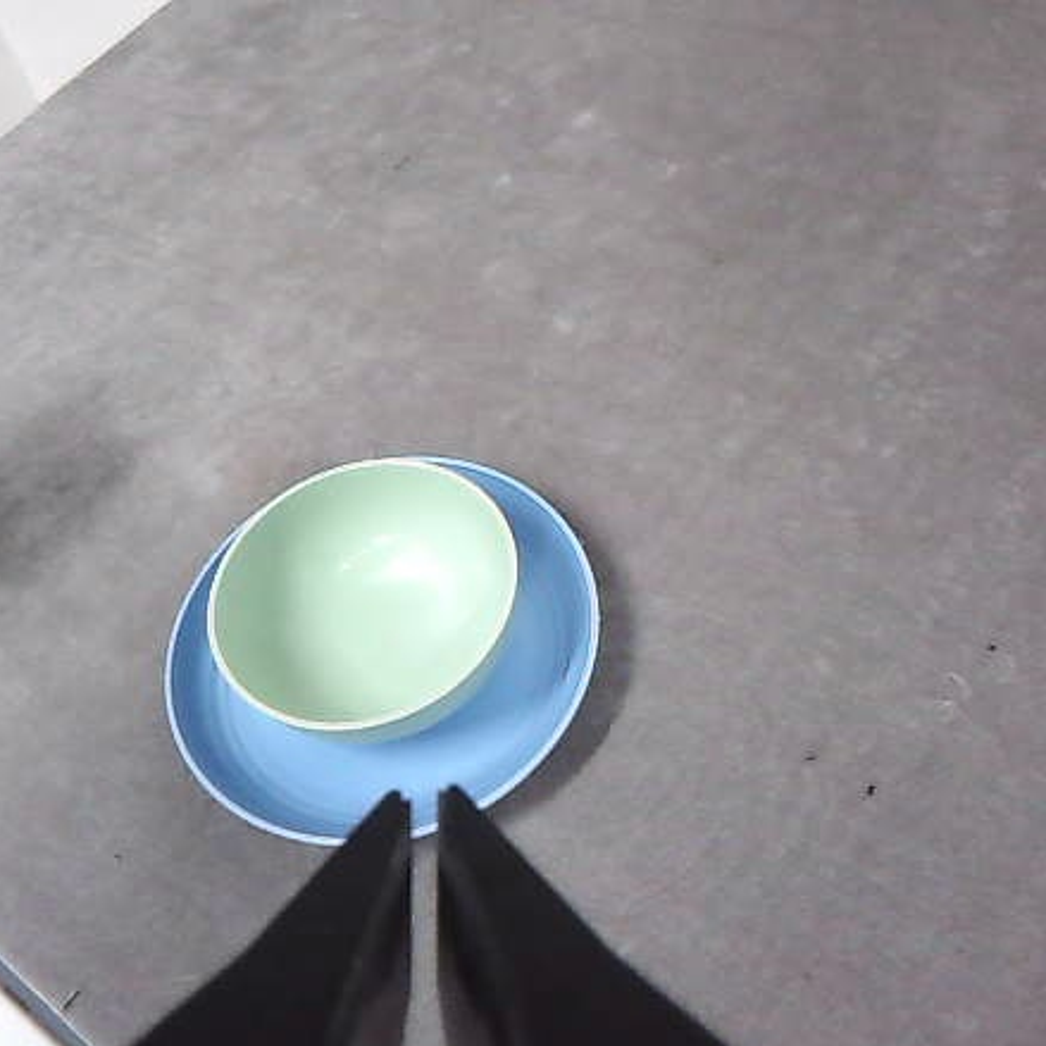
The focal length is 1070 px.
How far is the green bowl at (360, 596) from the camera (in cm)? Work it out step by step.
Real span ≈ 13.2 cm
Edges: (210, 599), (513, 599)
Span in pixels = 513 - 210 = 303 px
Depth = focal length × real span / span in pixels = 1070 × 13.2 / 303 = 46.6 cm
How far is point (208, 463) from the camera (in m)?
0.591
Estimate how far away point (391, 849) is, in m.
0.105
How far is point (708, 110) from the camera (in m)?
0.659
